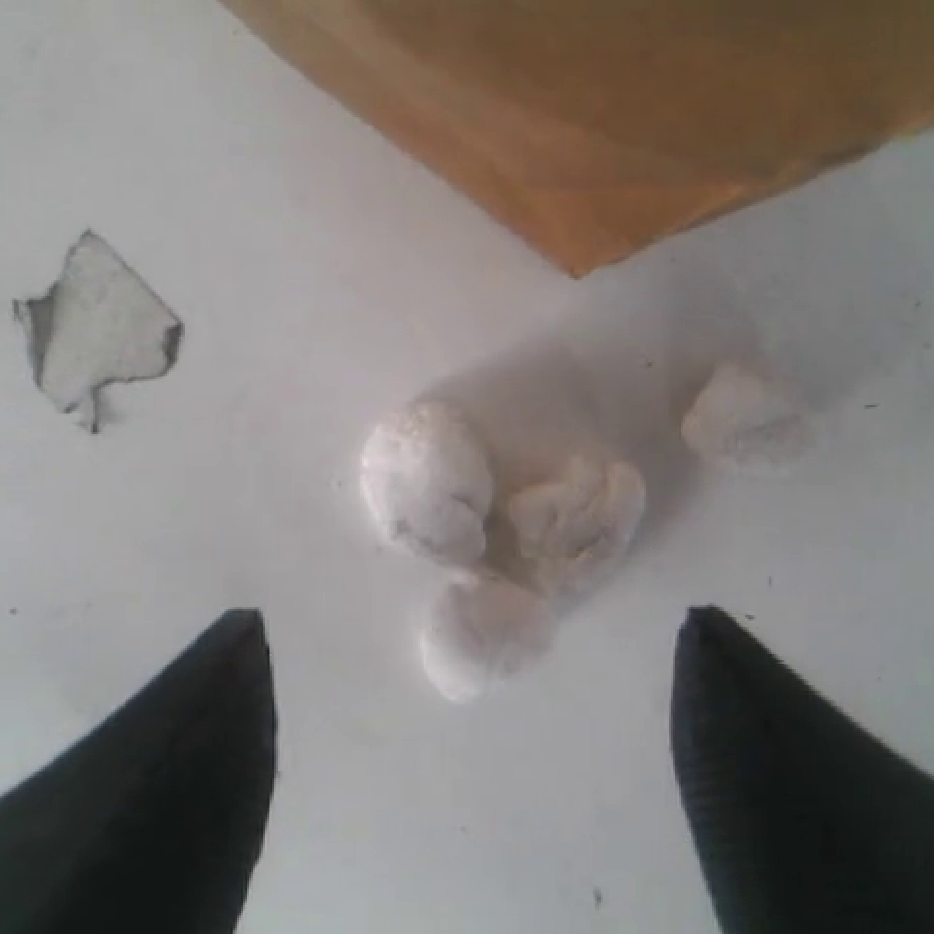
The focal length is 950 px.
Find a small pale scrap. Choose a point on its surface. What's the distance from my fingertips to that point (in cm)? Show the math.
Where the fingertips would meet: at (476, 679), depth ≈ 12.0 cm
Small pale scrap: at (100, 331), depth ≈ 13.6 cm
Ahead = object depth - fingertip depth = 13.6 - 12.0 = 1.6 cm
Right of the fingertips ≈ -5.3 cm
Down from the fingertips ≈ -4.5 cm
Total distance = sqrt(ahead^2 + right^2 + down^2) = sqrt(1.6^2 + (-5.3)^2 + (-4.5)^2) = 7.1 cm
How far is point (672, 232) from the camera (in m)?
0.12
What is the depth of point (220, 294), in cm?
14.0
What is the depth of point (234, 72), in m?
0.14
